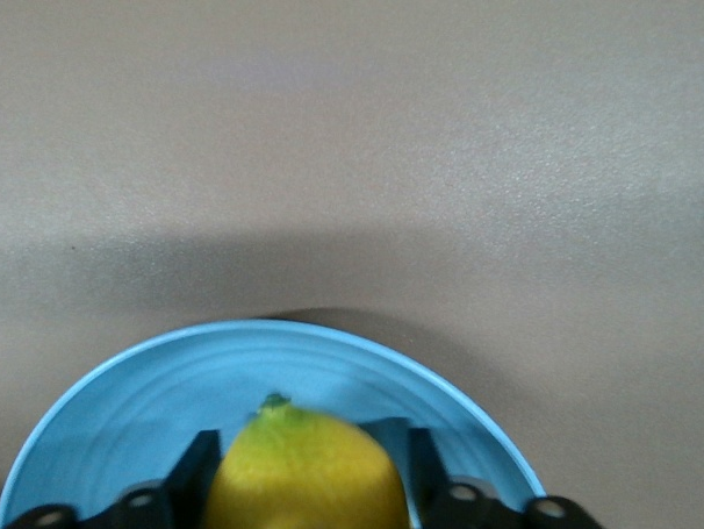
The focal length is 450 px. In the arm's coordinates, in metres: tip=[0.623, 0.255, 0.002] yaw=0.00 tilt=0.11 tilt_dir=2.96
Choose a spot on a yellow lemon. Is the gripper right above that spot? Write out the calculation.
Yellow lemon: at (307, 495)
Going straight down, the gripper lands at: (314, 444)
Gap right in the image ≈ 0.006 m
Gap up in the image ≈ 0.009 m, ignoring height (the point only appears below the landing spot because of the viewpoint)
Image right, in the arm's axes = (cos(yaw), sin(yaw)) = (cos(0.00), sin(0.00)) = (1.000, 0.000)
Image up, in the arm's axes = (-sin(yaw), cos(yaw)) = (0.000, 1.000)
Move = gap right · image right + gap up · image up = 0.006 · (1.000, 0.000) + 0.009 · (0.000, 1.000) = (0.006, 0.009) m
Target = tip + move = (0.623, 0.255) + (0.006, 0.009) = (0.629, 0.264) m
Length of the move = √(0.006² + 0.009²) = 0.011 m
Lined up (within 0.02 m)? 0.011 < 0.02, so yes
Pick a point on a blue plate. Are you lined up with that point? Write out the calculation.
Blue plate: at (145, 397)
Going straight down, the gripper lands at: (314, 444)
Gap right in the image ≈ -0.063 m
Gap up in the image ≈ 0.017 m
Image right, in the arm's axes = (cos(yaw), sin(yaw)) = (cos(0.00), sin(0.00)) = (1.000, 0.000)
Image up, in the arm's axes = (-sin(yaw), cos(yaw)) = (0.000, 1.000)
Move = gap right · image right + gap up · image up = -0.063 · (1.000, 0.000) + 0.017 · (0.000, 1.000) = (-0.063, 0.017) m
Target = tip + move = (0.623, 0.255) + (-0.063, 0.017) = (0.560, 0.272) m
Length of the move = √((-0.063)² + 0.017²) = 0.065 m
Lined up (within 0.02 m)? 0.065 ≥ 0.02, so no
